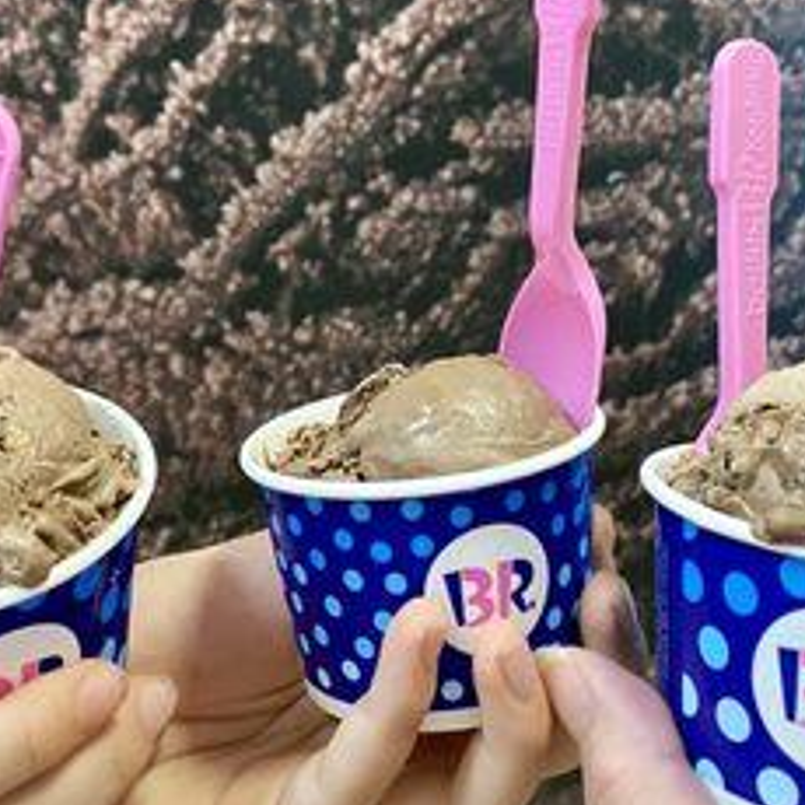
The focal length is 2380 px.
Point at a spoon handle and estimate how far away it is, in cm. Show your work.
Location: (743, 211)
Opposite edges: (701, 449), (747, 40)
Apparent span = √((747 - 701)² + (449 - 40)²) = 412 px
Real span ≈ 8.0 cm
Depth = focal length · real span / apparent span = 2380 · 8.0 / 412 = 46.2 cm
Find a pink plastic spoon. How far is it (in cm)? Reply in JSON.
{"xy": [561, 82], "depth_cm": 47.3}
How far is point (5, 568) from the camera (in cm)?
42.3
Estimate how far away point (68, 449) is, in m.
0.46
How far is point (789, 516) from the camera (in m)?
0.41
